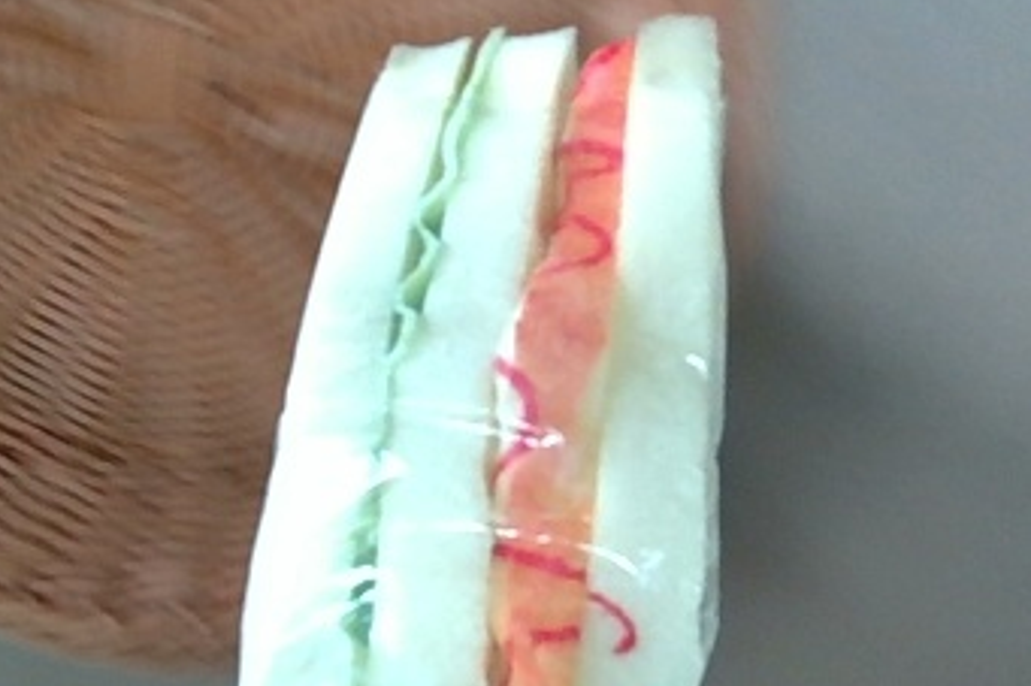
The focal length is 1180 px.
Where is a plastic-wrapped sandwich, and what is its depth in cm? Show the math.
Location: (479, 624)
Edge pixels: (255, 555), (714, 580)
Size in the image = √((714 - 255)² + (580 - 555)²) = 460 px
Physical size ≈ 4.8 cm
Distance = focal length × physical size / size in the image = 1180 × 4.8 / 460 = 12.3 cm
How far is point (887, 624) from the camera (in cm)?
32.8
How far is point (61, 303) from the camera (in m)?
0.322
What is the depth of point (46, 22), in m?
0.304
